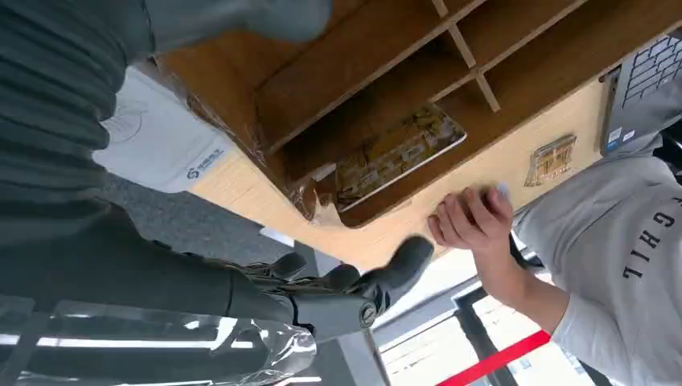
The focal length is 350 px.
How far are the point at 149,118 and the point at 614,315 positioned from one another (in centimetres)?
86.9

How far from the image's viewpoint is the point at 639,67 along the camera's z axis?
37.4 centimetres

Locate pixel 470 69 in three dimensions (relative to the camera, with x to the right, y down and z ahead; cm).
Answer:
(5.9, -5.8, 15.9)

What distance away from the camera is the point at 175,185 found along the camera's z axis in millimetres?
269

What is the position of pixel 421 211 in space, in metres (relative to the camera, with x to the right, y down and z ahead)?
(0.112, 0.021, 0.485)

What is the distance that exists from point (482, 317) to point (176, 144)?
150.22 inches

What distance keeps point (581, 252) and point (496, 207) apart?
0.46 meters

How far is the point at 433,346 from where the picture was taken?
3579 millimetres

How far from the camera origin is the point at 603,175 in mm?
821

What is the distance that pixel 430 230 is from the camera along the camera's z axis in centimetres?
51.1

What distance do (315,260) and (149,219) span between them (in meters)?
0.68

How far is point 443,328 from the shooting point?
11.668ft

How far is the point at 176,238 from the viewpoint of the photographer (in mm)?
1500

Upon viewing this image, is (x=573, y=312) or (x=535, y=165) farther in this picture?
(x=573, y=312)

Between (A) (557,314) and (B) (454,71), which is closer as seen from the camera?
(B) (454,71)

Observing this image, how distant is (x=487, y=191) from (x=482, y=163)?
7.1cm

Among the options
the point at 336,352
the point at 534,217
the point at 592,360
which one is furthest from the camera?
the point at 336,352

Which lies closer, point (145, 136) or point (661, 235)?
point (145, 136)

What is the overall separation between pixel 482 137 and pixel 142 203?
1392 mm

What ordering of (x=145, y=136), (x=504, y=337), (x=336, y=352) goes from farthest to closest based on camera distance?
(x=504, y=337), (x=336, y=352), (x=145, y=136)

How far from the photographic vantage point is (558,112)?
1.350ft

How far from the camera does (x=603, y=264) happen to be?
0.74 metres

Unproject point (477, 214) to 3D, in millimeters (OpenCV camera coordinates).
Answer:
(186, 25, 476)
